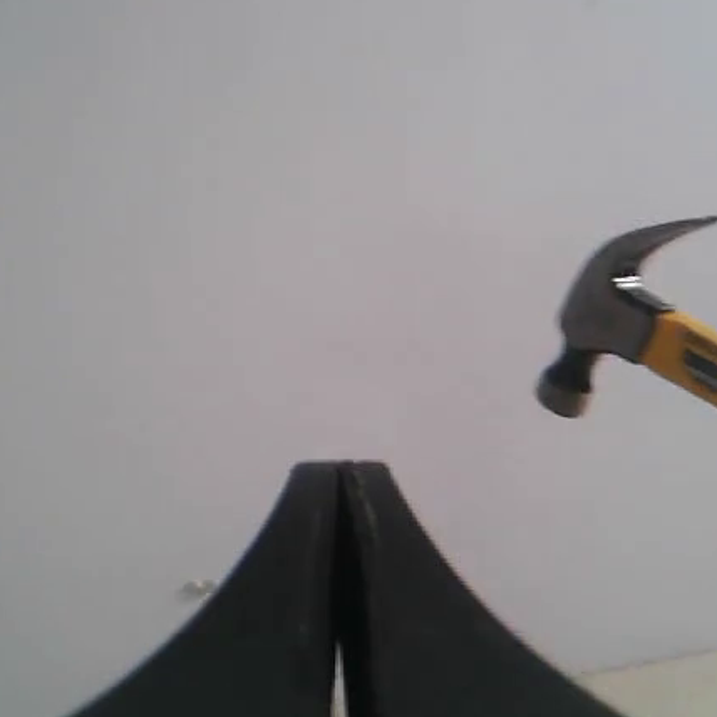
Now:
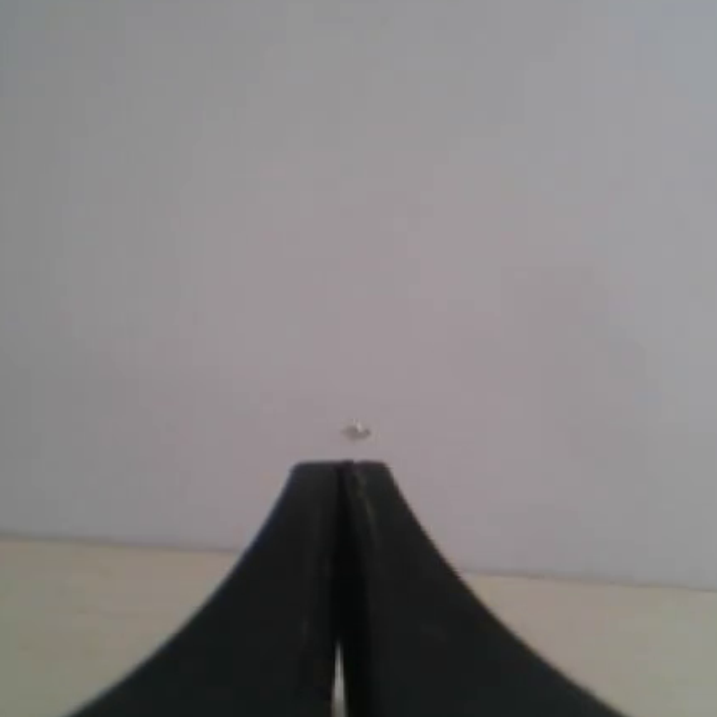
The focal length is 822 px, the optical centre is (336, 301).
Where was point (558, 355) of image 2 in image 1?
[414, 451]
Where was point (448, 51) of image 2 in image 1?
[209, 118]
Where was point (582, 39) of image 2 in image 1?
[370, 81]
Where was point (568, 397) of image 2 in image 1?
[434, 496]
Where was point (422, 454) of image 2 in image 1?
hidden
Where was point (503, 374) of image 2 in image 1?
hidden
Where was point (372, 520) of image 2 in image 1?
on the gripper
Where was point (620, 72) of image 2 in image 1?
[422, 114]
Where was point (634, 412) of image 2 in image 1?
[510, 495]
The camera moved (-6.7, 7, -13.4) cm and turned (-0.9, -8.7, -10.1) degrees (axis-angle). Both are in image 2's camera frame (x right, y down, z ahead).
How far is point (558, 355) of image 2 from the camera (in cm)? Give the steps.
In image 1: (414, 451)
Lens distortion: small
Without the rotation = (414, 451) rotated by (0.9, 8.7, 10.1) degrees = (514, 464)
Shift in y = 464 - 355 = 109 px
Pixels from centre = 464 - 301 = 163 px
Depth = (focal length × move down - pixels from centre × move ahead) / shift = (822 × 7 - 163 × (-13.4)) / 109 = (5754 - (-2184.2)) / 109 = 7938.2 / 109 = 72.8 cm
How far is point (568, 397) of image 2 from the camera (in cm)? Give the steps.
In image 1: (434, 496)
Lens distortion: small
Without the rotation = (434, 496) rotated by (0.9, 8.7, 10.1) degrees = (527, 513)
Shift in y = 513 - 397 = 116 px
Pixels from centre = 513 - 301 = 212 px
Depth = (focal length × move down - pixels from centre × move ahead) / shift = (822 × 7 - 212 × (-13.4)) / 116 = (5754 - (-2840.8)) / 116 = 8594.8 / 116 = 74.1 cm
